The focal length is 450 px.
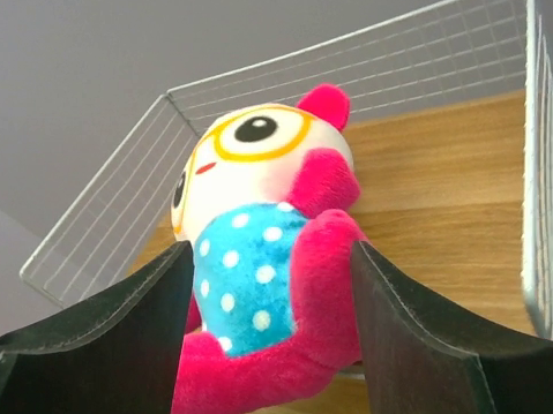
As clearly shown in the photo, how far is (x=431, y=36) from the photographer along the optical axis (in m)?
0.28

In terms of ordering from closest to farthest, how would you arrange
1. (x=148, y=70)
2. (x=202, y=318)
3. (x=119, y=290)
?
(x=119, y=290), (x=202, y=318), (x=148, y=70)

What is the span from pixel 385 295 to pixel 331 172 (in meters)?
0.11

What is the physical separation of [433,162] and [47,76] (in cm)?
66.7

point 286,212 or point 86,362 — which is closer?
point 86,362

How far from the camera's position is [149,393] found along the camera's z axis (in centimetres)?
10.4

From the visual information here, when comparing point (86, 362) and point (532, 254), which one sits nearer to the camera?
point (86, 362)

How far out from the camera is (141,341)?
9.9cm

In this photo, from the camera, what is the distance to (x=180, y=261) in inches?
5.27

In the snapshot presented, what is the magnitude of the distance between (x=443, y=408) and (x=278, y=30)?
2.135 feet

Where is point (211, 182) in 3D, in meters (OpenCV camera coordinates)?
(-0.032, -0.012, 0.224)

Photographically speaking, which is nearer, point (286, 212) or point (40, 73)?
point (286, 212)

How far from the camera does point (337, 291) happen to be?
159mm

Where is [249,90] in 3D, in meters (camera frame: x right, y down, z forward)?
(-0.022, -0.096, 0.370)

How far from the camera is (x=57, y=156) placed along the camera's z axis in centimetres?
83.2

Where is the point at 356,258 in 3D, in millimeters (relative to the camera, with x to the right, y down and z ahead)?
(24, 15, 134)

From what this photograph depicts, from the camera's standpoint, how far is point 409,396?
7.8 centimetres

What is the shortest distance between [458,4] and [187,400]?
25.0 cm

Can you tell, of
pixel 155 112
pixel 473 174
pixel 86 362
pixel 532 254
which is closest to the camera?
pixel 86 362

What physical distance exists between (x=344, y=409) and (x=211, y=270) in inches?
9.60

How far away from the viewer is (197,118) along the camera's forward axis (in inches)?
16.60

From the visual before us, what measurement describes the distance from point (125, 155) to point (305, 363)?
26.2cm

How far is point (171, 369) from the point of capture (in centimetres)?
12.2
